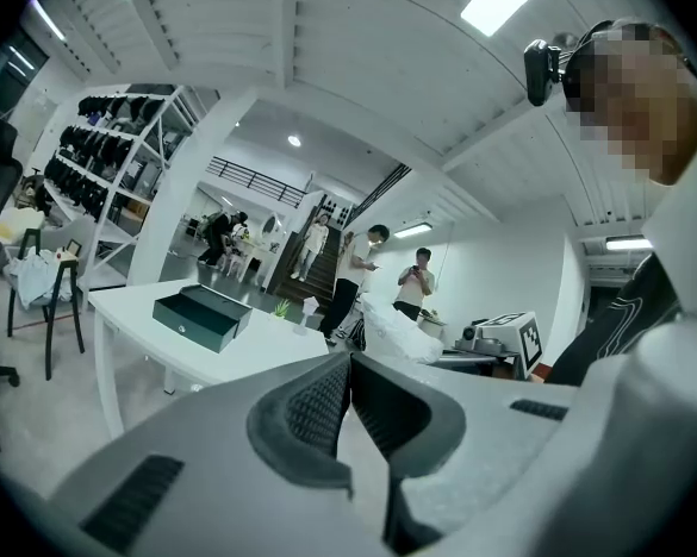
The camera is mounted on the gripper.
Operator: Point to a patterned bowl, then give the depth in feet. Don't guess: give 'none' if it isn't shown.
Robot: none
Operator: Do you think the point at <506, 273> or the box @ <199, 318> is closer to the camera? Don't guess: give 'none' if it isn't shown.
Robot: box @ <199, 318>
